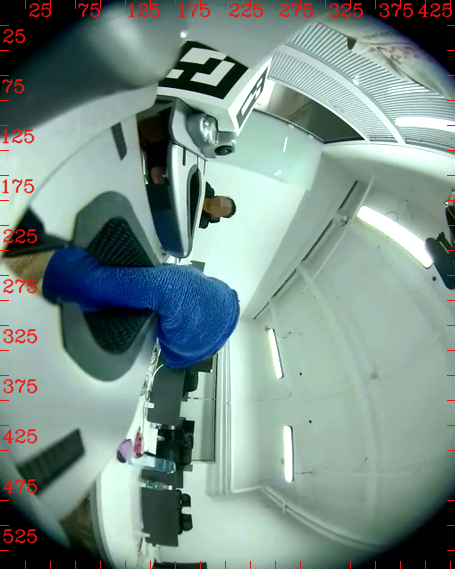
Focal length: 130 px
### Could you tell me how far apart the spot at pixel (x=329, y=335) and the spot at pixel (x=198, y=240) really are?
roughly 3.21 meters

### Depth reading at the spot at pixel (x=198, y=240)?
roughly 2.66 meters

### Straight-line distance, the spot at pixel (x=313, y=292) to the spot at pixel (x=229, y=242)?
roughly 2.10 meters

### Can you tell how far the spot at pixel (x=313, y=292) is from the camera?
roughly 2.60 meters

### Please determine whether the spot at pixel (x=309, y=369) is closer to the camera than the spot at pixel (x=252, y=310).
yes

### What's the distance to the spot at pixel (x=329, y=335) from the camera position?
roughly 2.09 meters

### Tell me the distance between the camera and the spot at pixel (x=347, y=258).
roughly 2.05 meters

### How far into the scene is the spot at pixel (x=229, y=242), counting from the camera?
roughly 2.71 meters

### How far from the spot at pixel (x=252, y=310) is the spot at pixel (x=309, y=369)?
roughly 2.60 meters

